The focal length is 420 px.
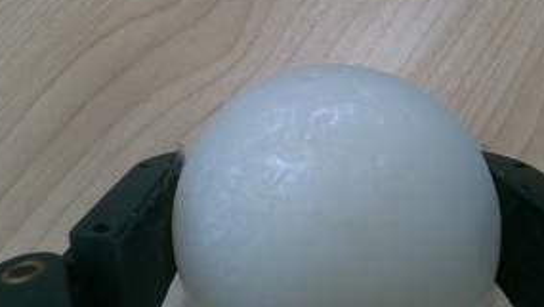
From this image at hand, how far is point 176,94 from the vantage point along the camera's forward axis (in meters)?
0.125

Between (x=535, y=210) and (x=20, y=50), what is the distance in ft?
0.484

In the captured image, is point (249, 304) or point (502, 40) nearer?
point (249, 304)

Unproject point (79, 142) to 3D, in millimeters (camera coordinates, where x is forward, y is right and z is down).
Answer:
(124, -57, -3)

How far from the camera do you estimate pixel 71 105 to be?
0.417 feet

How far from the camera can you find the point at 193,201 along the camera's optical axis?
0.077 m

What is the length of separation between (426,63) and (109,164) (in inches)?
3.83

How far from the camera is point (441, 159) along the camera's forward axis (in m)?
0.074

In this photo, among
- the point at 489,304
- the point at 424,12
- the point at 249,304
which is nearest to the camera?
the point at 249,304

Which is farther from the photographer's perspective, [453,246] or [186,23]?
[186,23]

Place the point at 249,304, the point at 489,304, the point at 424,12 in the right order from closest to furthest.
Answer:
the point at 249,304 < the point at 489,304 < the point at 424,12

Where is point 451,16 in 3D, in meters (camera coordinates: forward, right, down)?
(0.123, 0.054, -0.042)

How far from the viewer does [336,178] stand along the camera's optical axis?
69 mm

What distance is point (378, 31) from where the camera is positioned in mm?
124

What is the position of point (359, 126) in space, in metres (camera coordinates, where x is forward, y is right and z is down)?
(0.073, 0.016, -0.005)

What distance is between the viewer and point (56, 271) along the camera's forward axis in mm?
64

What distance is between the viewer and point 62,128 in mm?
126

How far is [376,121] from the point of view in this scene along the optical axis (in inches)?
2.90

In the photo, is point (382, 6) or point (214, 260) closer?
point (214, 260)

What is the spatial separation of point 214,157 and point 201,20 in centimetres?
6.9

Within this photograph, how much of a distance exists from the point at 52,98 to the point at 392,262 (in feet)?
0.366

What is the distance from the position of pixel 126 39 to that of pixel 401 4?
8.6 cm
